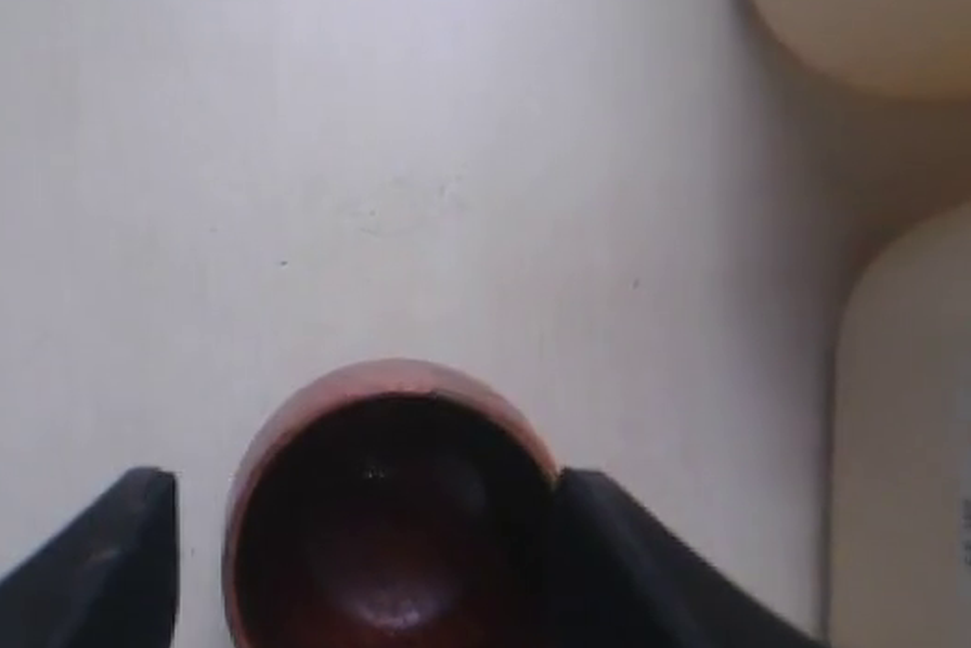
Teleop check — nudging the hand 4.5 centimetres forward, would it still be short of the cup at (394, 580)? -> yes
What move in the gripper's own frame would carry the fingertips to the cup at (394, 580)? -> right 0.7 centimetres, down 7.5 centimetres and forward 8.7 centimetres
